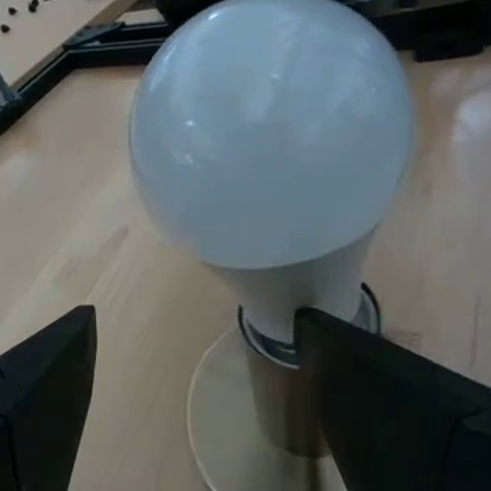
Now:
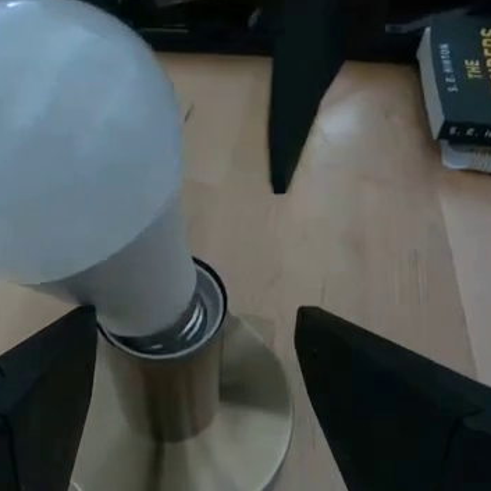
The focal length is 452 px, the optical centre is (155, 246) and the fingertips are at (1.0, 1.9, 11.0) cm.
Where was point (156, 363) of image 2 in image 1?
[295, 374]
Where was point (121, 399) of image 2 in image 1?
[260, 411]
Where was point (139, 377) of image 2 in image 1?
[280, 387]
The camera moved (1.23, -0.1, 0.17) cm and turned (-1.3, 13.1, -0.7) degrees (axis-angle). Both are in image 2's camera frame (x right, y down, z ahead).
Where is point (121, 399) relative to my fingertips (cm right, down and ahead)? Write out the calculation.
Same point in image 1: (260, 411)
Lens distortion: small
With the camera's turn undone = (260, 411) rotated by (1.3, -13.1, 0.7) degrees = (153, 396)
Shift in x = 153 − 121 = 32 px
Pixels from centre = 153 − 155 = -2 px
Depth = (focal length × move right − pixels from centre × move ahead) / shift = (452 × 1.23 − (-2) × 0.17) / 32 = (555.96 − (-0.34)) / 32 = 556.3 / 32 = 17.4 cm
Right of the camera = (x − centre x) × depth / focal length = (121 − 155) × 17.4 / 452 = -1.3 cm
Down from the camera = (y − centre y) × depth / focal length = (399 − 246) × 17.4 / 452 = 5.9 cm
From the fingertips = (right, down, depth) − fingertips = (-1.3, 5.9, 17.4) − (1.0, 1.9, 11.0) = (-2.3, 4.0, 6.4) cm
Would closing now pinch that exact spot? no
